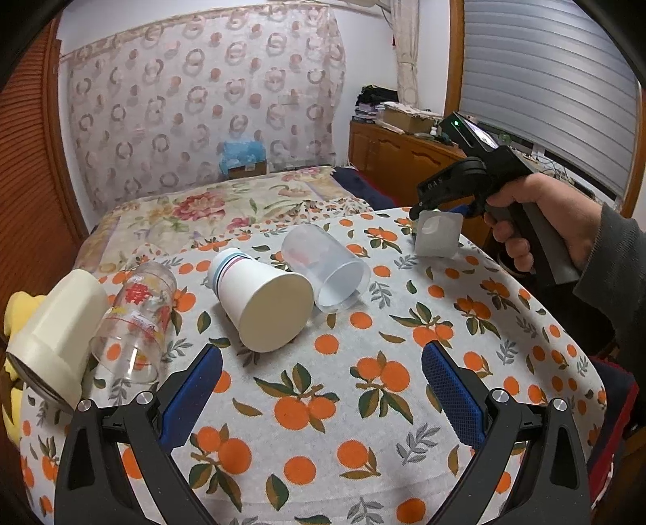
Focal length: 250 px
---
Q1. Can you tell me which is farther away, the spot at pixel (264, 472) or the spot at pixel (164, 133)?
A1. spot at pixel (164, 133)

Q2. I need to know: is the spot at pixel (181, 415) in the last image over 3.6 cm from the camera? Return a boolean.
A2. true

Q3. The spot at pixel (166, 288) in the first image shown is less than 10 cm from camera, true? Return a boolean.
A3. false

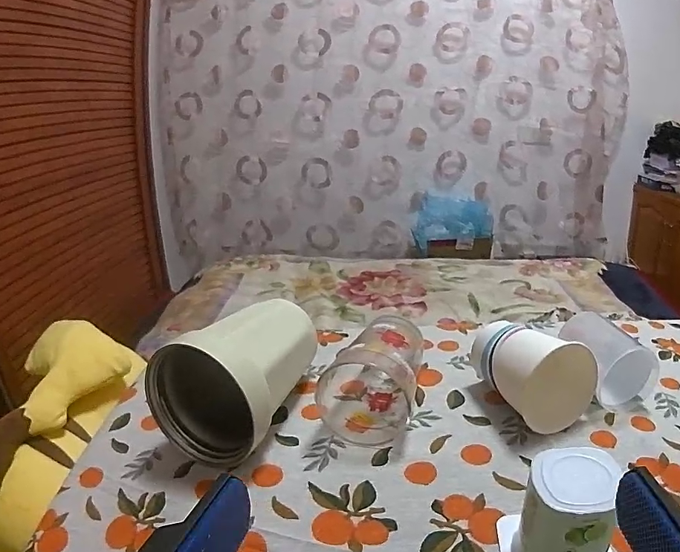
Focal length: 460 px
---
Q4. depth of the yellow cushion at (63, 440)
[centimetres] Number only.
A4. 47.4

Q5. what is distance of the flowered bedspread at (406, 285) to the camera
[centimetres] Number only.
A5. 135.7

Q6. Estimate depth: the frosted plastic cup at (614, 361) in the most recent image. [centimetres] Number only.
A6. 28.8

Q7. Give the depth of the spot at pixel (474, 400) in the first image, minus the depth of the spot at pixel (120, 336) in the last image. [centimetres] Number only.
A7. -105.2

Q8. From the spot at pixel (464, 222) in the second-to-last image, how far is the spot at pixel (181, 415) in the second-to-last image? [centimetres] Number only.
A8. 150.2

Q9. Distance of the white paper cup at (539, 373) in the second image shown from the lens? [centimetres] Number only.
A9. 27.4

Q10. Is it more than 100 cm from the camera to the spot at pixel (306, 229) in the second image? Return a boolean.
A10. true

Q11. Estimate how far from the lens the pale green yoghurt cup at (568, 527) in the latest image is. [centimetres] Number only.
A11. 15.6

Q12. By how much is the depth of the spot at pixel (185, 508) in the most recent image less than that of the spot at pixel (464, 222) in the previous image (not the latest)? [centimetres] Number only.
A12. 98.6

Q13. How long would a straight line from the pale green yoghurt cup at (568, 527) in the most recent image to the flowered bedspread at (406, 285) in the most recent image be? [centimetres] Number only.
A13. 120.8

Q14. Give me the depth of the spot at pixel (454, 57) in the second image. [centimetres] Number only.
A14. 197.1

